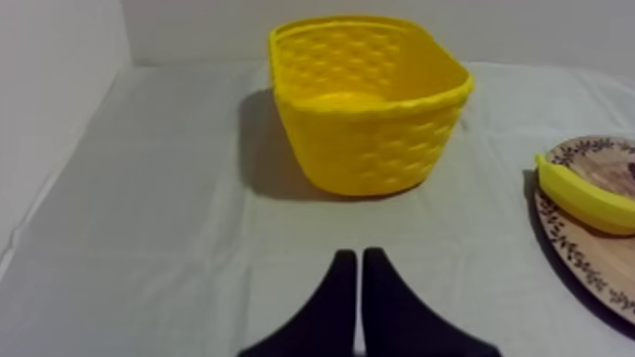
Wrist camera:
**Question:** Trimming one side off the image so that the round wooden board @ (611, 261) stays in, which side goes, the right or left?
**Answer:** left

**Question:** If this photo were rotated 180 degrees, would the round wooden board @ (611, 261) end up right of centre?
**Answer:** no

